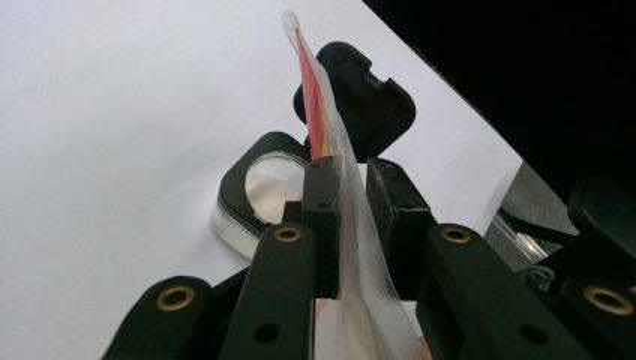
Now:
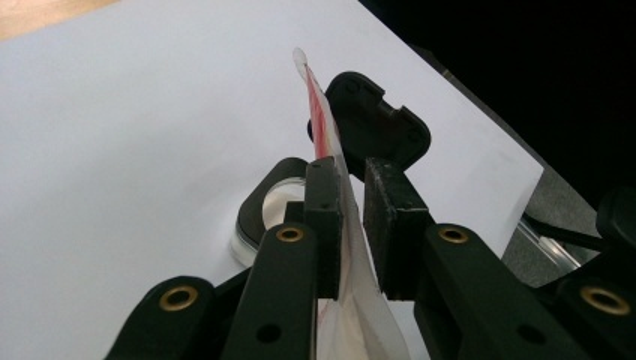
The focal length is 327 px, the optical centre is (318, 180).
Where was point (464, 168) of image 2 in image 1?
[446, 156]
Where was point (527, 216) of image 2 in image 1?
[504, 213]
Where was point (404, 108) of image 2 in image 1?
[390, 80]
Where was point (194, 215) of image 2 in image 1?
[175, 189]
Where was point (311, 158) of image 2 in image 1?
[300, 136]
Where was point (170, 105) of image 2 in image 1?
[153, 78]
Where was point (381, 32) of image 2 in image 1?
[370, 18]
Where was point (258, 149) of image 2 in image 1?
[243, 127]
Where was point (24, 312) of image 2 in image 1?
out of view
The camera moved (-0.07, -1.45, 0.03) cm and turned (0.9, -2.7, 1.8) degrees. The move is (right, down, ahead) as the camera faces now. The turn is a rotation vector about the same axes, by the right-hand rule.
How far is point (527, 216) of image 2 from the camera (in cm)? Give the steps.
In image 1: (504, 213)
Lens distortion: small
Without the rotation = (504, 213) rotated by (-0.9, 2.7, -1.8) degrees = (526, 213)
Shift in y = 213 − 216 = -3 px, too small to triangulate
Estimated depth ≈ 131.2 cm
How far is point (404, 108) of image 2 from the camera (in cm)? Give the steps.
In image 1: (390, 80)
Lens distortion: small
Without the rotation = (390, 80) rotated by (-0.9, 2.7, -1.8) degrees = (403, 82)
Shift in y = 82 − 108 = -26 px
Pixels from centre = 82 − 180 = -98 px
Depth = (focal length × move down − pixels from centre × move ahead) ÷ shift = (327 × (-1.45) − (-98) × 0.03) ÷ (-26) = (-474.15 − (-2.94)) ÷ (-26) = -471.21 ÷ (-26) = 18.1 cm
